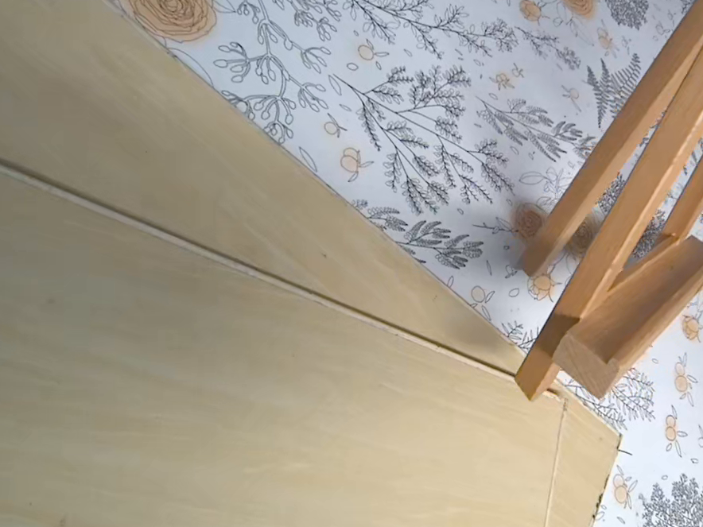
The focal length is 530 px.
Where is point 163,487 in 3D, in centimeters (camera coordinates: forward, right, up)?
(23.6, -6.9, -8.3)

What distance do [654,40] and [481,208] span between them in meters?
0.259

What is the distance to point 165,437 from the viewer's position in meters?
0.241

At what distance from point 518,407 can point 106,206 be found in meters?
0.212

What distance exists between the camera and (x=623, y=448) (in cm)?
30.7

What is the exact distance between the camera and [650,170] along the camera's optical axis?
202 millimetres

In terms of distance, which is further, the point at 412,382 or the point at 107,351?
the point at 412,382

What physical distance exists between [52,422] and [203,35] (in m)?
0.181

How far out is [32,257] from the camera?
249 millimetres

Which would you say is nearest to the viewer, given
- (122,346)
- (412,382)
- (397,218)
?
(122,346)

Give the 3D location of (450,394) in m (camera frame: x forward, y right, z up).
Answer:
(0.276, 0.053, -0.065)

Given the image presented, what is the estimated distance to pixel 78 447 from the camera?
0.765 ft

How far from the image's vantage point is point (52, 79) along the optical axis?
27.2 cm

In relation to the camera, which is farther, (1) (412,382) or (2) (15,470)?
(1) (412,382)

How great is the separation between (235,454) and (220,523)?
1.00 inches

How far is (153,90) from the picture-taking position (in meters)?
0.283

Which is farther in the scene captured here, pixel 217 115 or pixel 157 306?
pixel 217 115

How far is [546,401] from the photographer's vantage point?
28.7 cm

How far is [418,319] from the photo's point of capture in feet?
0.936

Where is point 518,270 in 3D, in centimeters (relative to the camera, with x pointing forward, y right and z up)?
(32.2, 10.5, -0.4)

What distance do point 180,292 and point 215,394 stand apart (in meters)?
0.043

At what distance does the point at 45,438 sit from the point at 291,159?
148 millimetres

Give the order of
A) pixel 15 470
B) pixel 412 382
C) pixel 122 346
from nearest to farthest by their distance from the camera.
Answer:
pixel 15 470 → pixel 122 346 → pixel 412 382
